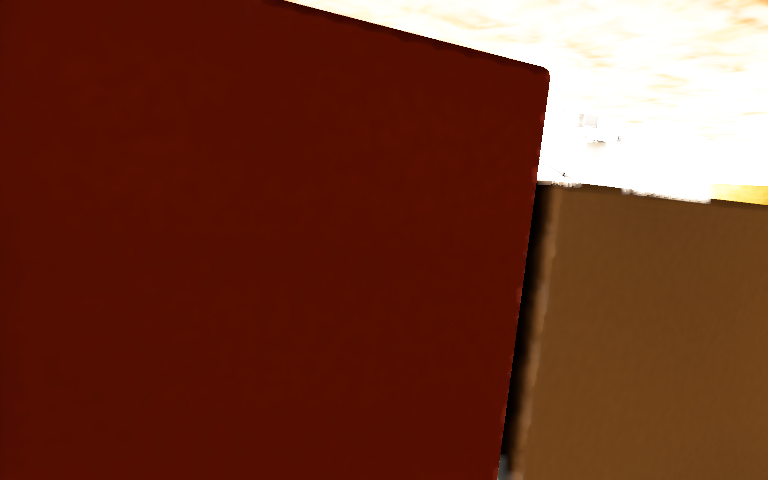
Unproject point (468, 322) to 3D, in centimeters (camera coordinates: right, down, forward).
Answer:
(2.8, 2.7, 15.4)

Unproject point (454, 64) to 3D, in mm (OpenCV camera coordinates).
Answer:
(20, -51, 137)

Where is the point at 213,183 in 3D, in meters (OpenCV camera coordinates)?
(-0.041, -0.014, 0.114)

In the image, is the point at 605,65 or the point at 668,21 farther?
the point at 605,65

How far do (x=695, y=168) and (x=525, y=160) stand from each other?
3.566 meters

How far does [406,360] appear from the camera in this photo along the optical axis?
146 mm

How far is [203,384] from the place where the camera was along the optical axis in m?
0.120

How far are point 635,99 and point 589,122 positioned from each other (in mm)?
637

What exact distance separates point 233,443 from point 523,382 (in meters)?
0.103

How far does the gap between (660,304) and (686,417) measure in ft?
0.209

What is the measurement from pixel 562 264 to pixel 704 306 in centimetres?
9.2

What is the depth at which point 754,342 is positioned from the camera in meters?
0.234

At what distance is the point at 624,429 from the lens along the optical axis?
0.652 ft

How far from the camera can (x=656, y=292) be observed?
194 millimetres

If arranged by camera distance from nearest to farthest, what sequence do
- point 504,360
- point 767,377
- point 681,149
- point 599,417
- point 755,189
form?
point 504,360 → point 599,417 → point 767,377 → point 755,189 → point 681,149

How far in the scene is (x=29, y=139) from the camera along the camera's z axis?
9.7 centimetres

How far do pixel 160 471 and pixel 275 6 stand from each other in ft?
0.388

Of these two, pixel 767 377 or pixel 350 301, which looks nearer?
pixel 350 301

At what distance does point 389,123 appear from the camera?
0.430ft

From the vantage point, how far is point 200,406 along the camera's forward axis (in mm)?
120

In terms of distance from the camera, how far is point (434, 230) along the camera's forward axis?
0.143 metres

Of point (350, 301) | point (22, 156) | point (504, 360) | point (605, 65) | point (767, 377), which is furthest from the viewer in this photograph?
point (605, 65)

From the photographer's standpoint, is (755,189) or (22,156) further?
(755,189)
